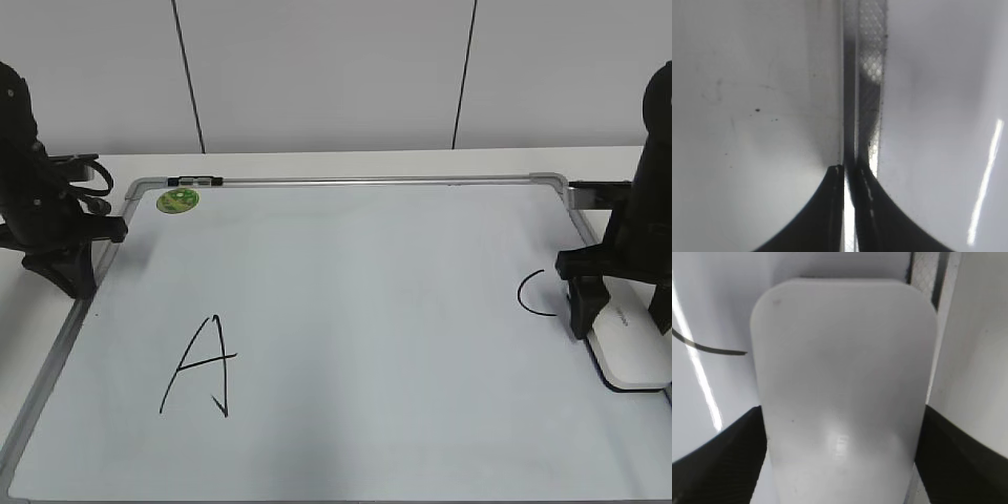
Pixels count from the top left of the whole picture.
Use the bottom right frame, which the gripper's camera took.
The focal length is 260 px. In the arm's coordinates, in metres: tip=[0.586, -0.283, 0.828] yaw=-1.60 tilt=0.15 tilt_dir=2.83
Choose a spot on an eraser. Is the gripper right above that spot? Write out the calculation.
Eraser: pixel (842, 388)
Going straight down, the gripper lands at: (838, 422)
Offset right in the picture ≈ 0.002 m
Offset up in the picture ≈ 0.032 m
Picture right, in the arm's axes = (cos(yaw), sin(yaw)) = (cos(-1.60), sin(-1.60)) = (-0.029, -1.000)
Picture up, in the arm's axes = (-sin(yaw), cos(yaw)) = (1.000, -0.029)
Move = offset right × picture right + offset up × picture up = 0.002 × (-0.029, -1.000) + 0.032 × (1.000, -0.029) = (0.032, -0.003) m
Target = tip + move = (0.586, -0.283) + (0.032, -0.003) = (0.618, -0.286) m
Distance to move = √(0.032² + (-0.003)²) = 0.032 m
Lined up (within 0.02 m)? 0.032 ≥ 0.02, so no
